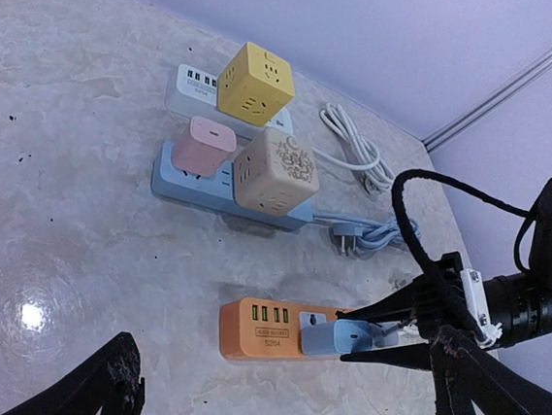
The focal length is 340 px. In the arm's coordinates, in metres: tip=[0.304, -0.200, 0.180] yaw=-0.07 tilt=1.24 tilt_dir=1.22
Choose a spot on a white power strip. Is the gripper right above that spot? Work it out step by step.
White power strip: at (192, 89)
Spot straight below the gripper: (131, 378)
Offset right in the picture ~ -0.009 m (as if seen from straight overhead; perspective puts the point's pixel right of the landing spot)
Offset up in the picture ~ 0.275 m
Picture right, in the arm's axes = (cos(yaw), sin(yaw)) = (cos(-0.07), sin(-0.07)) = (0.998, -0.070)
Picture up, in the arm's axes = (-sin(yaw), cos(yaw)) = (0.070, 0.998)
Move = offset right * picture right + offset up * picture up = -0.009 * (0.998, -0.070) + 0.275 * (0.070, 0.998) = (0.010, 0.275) m
Target = tip + move = (0.304, -0.200) + (0.010, 0.275) = (0.314, 0.075) m
Distance to move = sqrt(0.010**2 + 0.275**2) = 0.275 m
Lined up (within 0.02 m)? 0.275 >= 0.02, so no
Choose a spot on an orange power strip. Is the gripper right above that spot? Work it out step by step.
Orange power strip: at (258, 329)
Spot straight below the gripper: (131, 378)
Offset right in the picture ~ 0.087 m
Offset up in the picture ~ 0.050 m
Picture right, in the arm's axes = (cos(yaw), sin(yaw)) = (cos(-0.07), sin(-0.07)) = (0.998, -0.070)
Picture up, in the arm's axes = (-sin(yaw), cos(yaw)) = (0.070, 0.998)
Move = offset right * picture right + offset up * picture up = 0.087 * (0.998, -0.070) + 0.050 * (0.070, 0.998) = (0.090, 0.044) m
Target = tip + move = (0.304, -0.200) + (0.090, 0.044) = (0.394, -0.156) m
Distance to move = sqrt(0.090**2 + 0.044**2) = 0.100 m
Lined up (within 0.02 m)? 0.100 >= 0.02, so no
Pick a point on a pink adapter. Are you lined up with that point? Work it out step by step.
Pink adapter: at (207, 142)
Spot straight below the gripper: (131, 378)
Offset right in the picture ~ 0.005 m
Offset up in the picture ~ 0.174 m
Picture right, in the arm's axes = (cos(yaw), sin(yaw)) = (cos(-0.07), sin(-0.07)) = (0.998, -0.070)
Picture up, in the arm's axes = (-sin(yaw), cos(yaw)) = (0.070, 0.998)
Move = offset right * picture right + offset up * picture up = 0.005 * (0.998, -0.070) + 0.174 * (0.070, 0.998) = (0.017, 0.173) m
Target = tip + move = (0.304, -0.200) + (0.017, 0.173) = (0.321, -0.027) m
Distance to move = sqrt(0.017**2 + 0.173**2) = 0.174 m
Lined up (within 0.02 m)? 0.174 >= 0.02, so no
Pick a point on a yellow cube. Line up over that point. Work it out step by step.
Yellow cube: at (256, 86)
Spot straight below the gripper: (131, 378)
Offset right in the picture ~ 0.039 m
Offset up in the picture ~ 0.261 m
Picture right, in the arm's axes = (cos(yaw), sin(yaw)) = (cos(-0.07), sin(-0.07)) = (0.998, -0.070)
Picture up, in the arm's axes = (-sin(yaw), cos(yaw)) = (0.070, 0.998)
Move = offset right * picture right + offset up * picture up = 0.039 * (0.998, -0.070) + 0.261 * (0.070, 0.998) = (0.057, 0.258) m
Target = tip + move = (0.304, -0.200) + (0.057, 0.258) = (0.361, 0.058) m
Distance to move = sqrt(0.057**2 + 0.258**2) = 0.264 m
Lined up before the move (within 0.02 m)? 0.264 >= 0.02, so no
